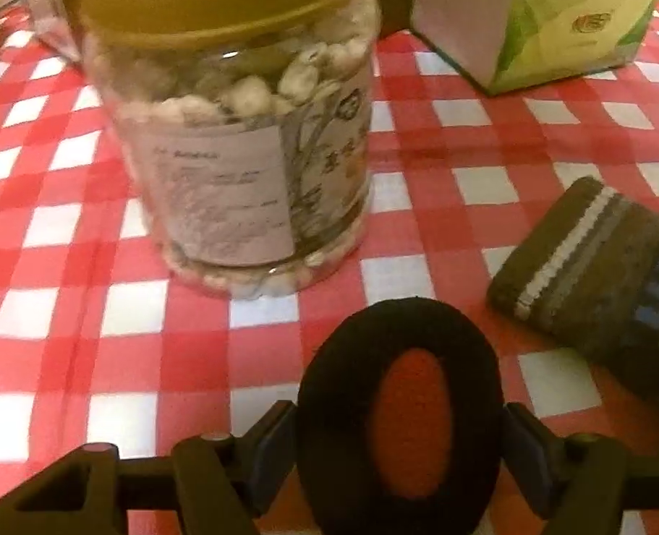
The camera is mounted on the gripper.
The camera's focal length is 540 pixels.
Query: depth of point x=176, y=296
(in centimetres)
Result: 21.7 centimetres
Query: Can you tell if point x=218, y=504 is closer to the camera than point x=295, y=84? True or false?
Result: true
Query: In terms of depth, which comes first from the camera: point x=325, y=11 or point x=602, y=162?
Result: point x=325, y=11
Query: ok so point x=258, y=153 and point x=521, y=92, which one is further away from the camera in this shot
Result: point x=521, y=92
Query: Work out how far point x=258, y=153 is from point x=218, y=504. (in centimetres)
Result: 10.5 centimetres
